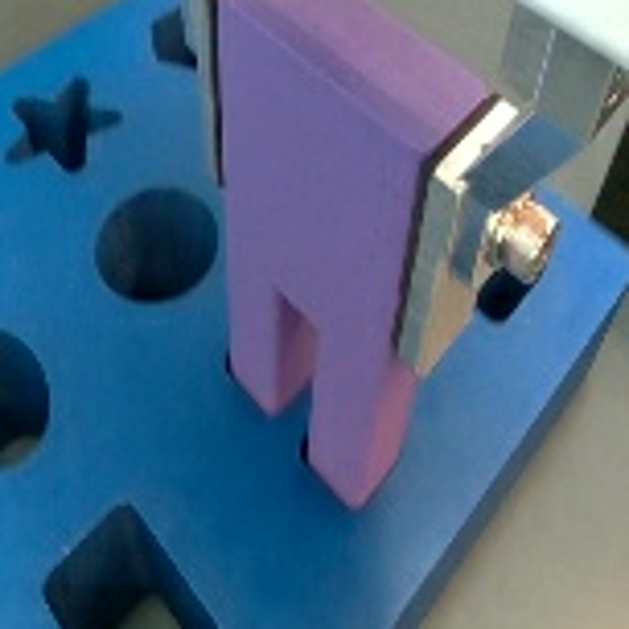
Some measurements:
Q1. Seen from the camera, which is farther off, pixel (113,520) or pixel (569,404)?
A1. pixel (569,404)

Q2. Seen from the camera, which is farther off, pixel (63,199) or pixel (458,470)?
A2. pixel (63,199)

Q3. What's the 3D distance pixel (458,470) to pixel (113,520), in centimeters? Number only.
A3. 9.8

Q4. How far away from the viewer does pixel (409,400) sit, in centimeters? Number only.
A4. 16.6

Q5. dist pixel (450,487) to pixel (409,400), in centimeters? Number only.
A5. 2.9

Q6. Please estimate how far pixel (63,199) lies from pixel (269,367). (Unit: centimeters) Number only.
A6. 10.1

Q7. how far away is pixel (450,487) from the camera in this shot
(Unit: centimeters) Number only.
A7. 18.2

